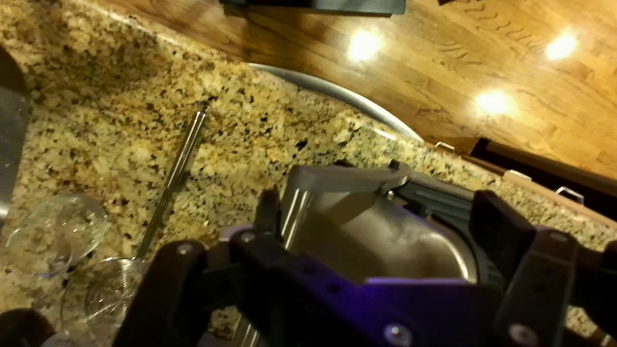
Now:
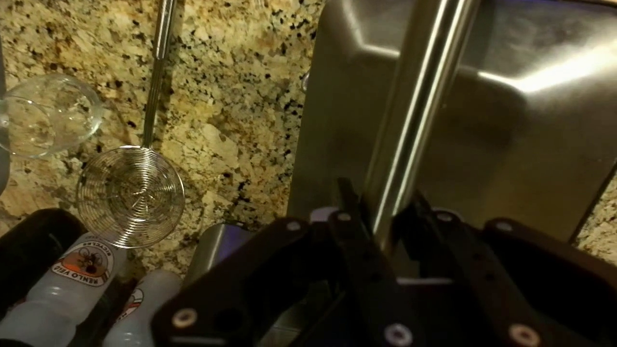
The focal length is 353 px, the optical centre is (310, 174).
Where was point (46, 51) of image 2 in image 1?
[64, 170]
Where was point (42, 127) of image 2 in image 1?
[38, 233]
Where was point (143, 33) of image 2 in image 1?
[158, 164]
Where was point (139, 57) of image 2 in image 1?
[149, 182]
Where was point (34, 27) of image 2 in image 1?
[58, 150]
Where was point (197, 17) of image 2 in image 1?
[208, 158]
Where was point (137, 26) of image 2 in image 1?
[154, 159]
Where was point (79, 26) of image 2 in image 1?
[101, 153]
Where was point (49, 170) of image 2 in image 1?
[32, 271]
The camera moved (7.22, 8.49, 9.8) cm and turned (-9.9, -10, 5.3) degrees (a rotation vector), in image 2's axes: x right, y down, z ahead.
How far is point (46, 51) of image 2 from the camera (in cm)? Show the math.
Same point in image 1: (64, 170)
Lens distortion: small
Without the rotation = (64, 170) rotated by (9.9, 10, -5.3) degrees = (142, 130)
Disparity in x = 142 - 46 = 96 px
Pixels from centre = 142 - 310 = -168 px
Depth = (focal length * move right - pixels from centre * move ahead) / disparity = (353 * 7.22 - (-168) * 9.8) / 96 = (2548.66 - (-1646.4)) / 96 = 4195.06 / 96 = 43.7 cm
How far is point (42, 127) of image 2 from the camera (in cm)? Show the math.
Same point in image 1: (38, 233)
Lens distortion: small
Without the rotation = (38, 233) rotated by (9.9, 10, -5.3) degrees = (132, 188)
Disparity in x = 132 - 42 = 90 px
Pixels from centre = 132 - 310 = -178 px
Depth = (focal length * move right - pixels from centre * move ahead) / disparity = (353 * 7.22 - (-178) * 9.8) / 90 = (2548.66 - (-1744.4)) / 90 = 4293.06 / 90 = 47.7 cm
